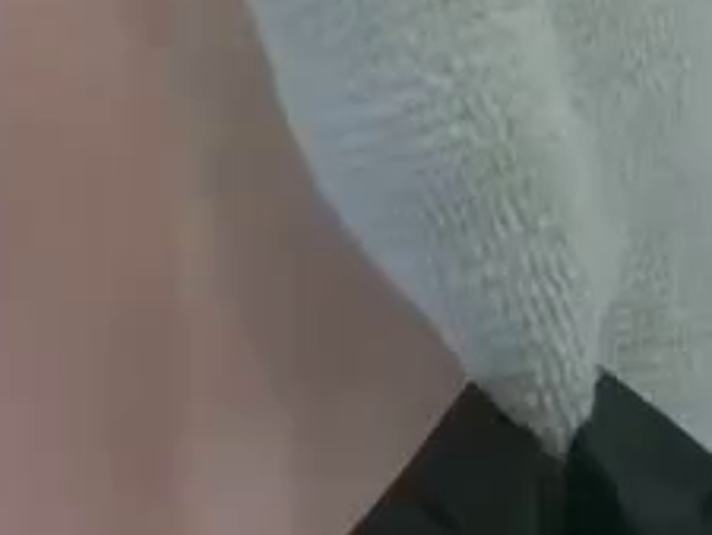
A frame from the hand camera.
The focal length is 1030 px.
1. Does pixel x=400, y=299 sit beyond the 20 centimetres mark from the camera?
Nope
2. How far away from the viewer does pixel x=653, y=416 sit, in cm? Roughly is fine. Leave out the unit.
9
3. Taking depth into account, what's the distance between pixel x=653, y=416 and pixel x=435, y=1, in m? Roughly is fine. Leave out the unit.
0.05
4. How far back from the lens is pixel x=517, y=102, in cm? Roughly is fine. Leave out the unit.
11
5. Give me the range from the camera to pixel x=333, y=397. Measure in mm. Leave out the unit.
120
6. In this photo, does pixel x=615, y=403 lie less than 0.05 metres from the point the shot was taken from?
Nope
